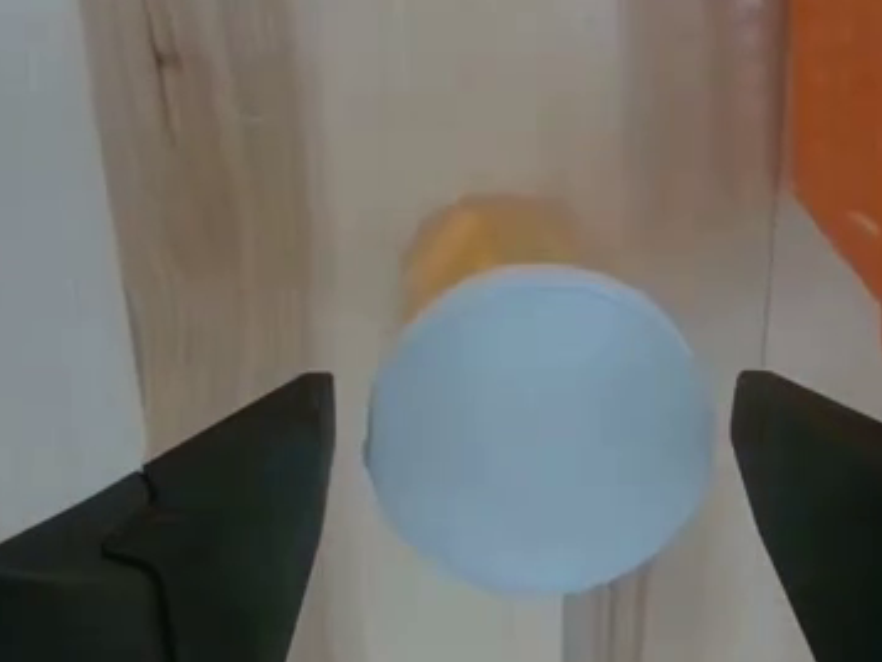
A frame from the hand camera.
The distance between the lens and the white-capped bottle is 9.9 cm.
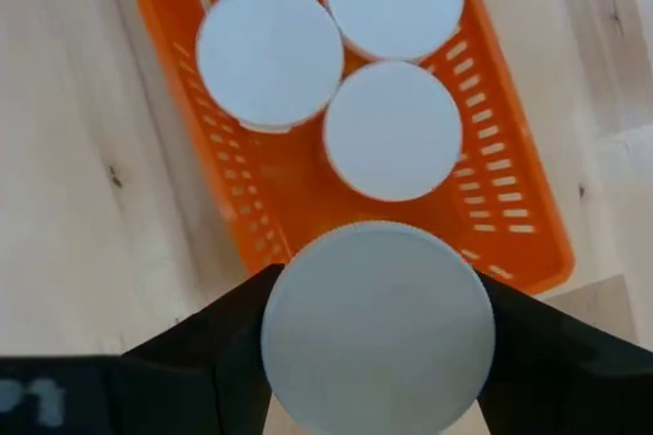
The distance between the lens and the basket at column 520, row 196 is 16.2 cm.
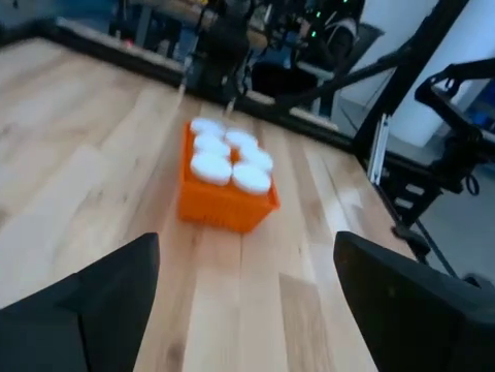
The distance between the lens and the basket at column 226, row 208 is 35.8 cm.
